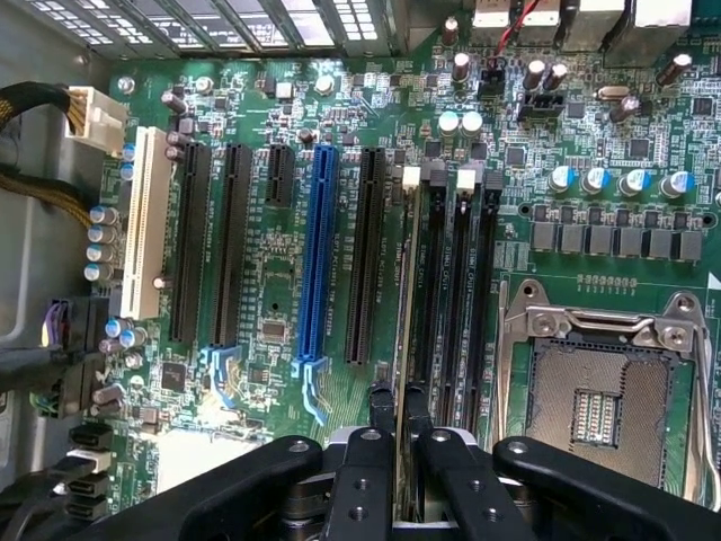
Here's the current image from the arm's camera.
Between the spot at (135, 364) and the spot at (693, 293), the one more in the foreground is the spot at (693, 293).
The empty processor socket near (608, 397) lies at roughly 17.0 cm from the camera.
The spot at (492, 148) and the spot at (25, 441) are 24.5 cm apart.
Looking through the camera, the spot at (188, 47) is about 20.0 cm away.
